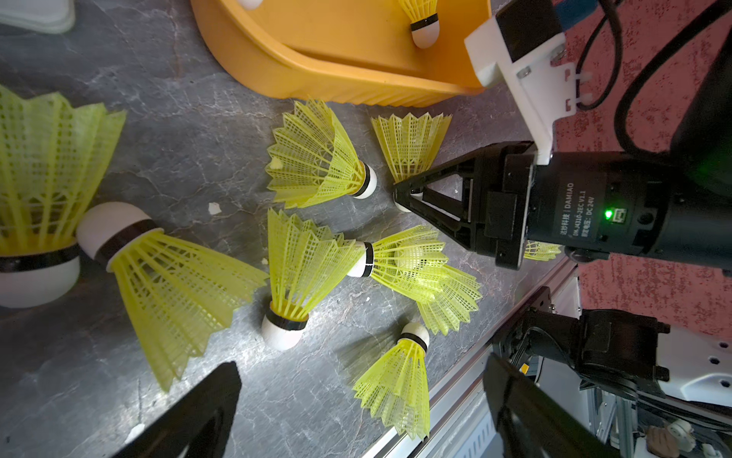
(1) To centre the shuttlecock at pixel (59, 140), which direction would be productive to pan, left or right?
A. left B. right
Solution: A
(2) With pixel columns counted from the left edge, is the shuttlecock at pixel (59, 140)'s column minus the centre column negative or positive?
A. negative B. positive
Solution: A
